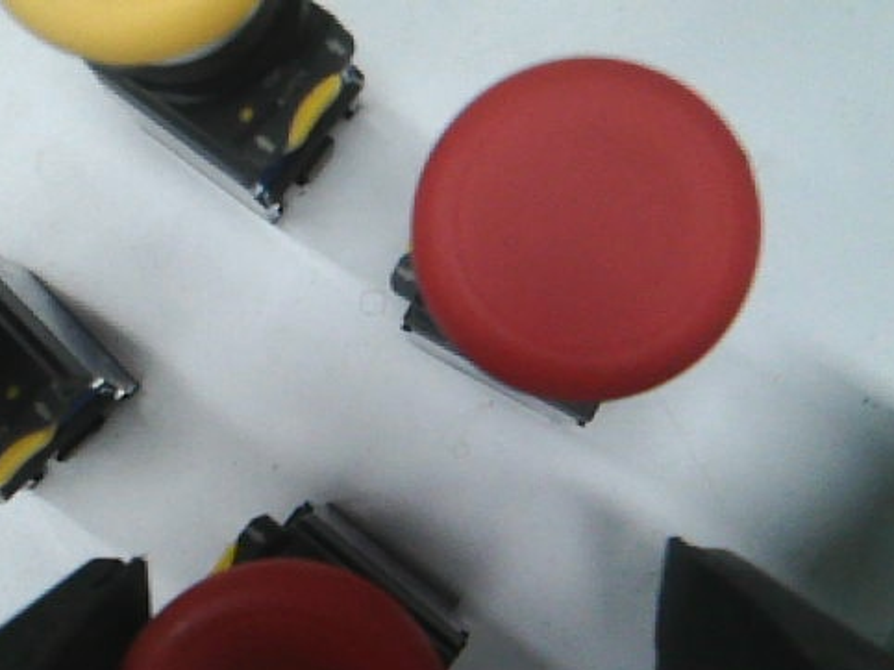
Operator: width of the red button at 587,221? (Unit: m)
Robot: 0.038
